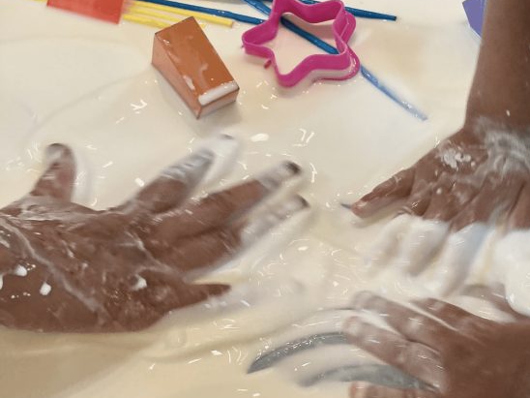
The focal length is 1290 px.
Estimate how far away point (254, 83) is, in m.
0.855
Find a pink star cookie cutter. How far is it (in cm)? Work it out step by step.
Position in the image: (317, 60)
Edge pixels: (245, 32), (356, 54)
Size in pixels = sqrt((356 - 245)^2 + (54 - 32)^2) = 113 px
Physical size ≈ 7.6 cm
Distance = focal length * physical size / size in pixels = 1290 * 7.6 / 113 = 86.8 cm
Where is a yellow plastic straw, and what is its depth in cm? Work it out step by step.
Position in the image: (176, 10)
Edge pixels: (127, 4), (233, 22)
Size in pixels = sqrt((233 - 127)^2 + (22 - 4)^2) = 108 px
Physical size ≈ 7.5 cm
Distance = focal length * physical size / size in pixels = 1290 * 7.5 / 108 = 89.6 cm
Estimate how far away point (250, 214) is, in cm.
76.8
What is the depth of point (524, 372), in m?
0.684
